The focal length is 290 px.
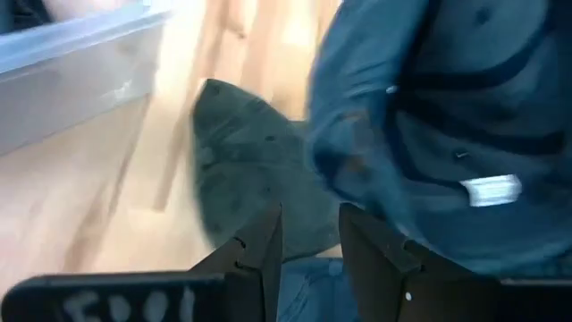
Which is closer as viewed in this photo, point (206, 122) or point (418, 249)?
point (418, 249)

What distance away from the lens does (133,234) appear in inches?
10.47

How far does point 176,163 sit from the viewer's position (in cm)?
29.5

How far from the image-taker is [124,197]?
270 millimetres

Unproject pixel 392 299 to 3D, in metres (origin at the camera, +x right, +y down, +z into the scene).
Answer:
(0.024, 0.031, 0.066)

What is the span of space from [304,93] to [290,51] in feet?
0.201

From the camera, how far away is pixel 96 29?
165mm

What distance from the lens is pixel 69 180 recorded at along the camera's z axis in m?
0.255

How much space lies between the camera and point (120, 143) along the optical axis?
278mm

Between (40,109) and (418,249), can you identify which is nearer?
(418,249)

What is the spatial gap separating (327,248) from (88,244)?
0.759ft

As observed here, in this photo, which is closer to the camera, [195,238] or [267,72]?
[195,238]

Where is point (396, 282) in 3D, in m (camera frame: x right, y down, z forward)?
(0.024, 0.026, 0.064)

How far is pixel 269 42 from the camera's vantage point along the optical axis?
37.4 cm

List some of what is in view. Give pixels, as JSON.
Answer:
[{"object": "cap", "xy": [447, 116]}]

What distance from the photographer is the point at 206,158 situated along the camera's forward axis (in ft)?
0.914

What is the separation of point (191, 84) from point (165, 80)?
27mm

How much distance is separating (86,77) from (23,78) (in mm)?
47
